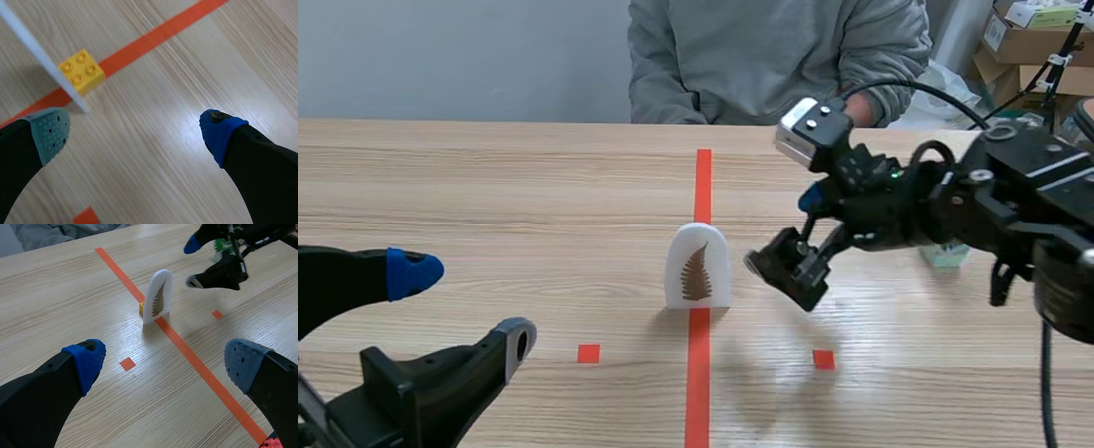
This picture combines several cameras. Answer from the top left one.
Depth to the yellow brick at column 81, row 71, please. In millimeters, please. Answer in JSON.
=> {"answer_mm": 176}
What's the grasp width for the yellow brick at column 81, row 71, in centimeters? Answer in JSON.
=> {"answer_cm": 3.1}
